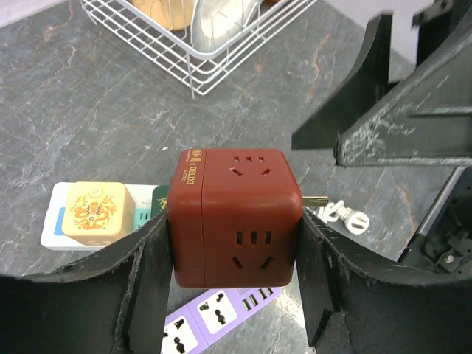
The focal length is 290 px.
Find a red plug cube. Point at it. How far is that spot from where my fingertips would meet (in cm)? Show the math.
Where the fingertips would meet: at (236, 214), depth ~ 14.9 cm
Red plug cube: at (234, 202), depth ~ 11.8 cm
Ahead = object depth - fingertip depth = 11.8 - 14.9 = -3.1 cm
Right of the fingertips ~ 0.0 cm
Down from the fingertips ~ -0.9 cm
Total distance = sqrt(ahead**2 + right**2 + down**2) = sqrt((-3.1)**2 + 0.0**2 + (-0.9)**2) = 3.2 cm
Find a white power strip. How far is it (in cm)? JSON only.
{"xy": [54, 240], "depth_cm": 32.4}
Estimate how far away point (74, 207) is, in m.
0.284
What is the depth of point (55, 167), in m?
0.389
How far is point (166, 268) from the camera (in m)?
0.124
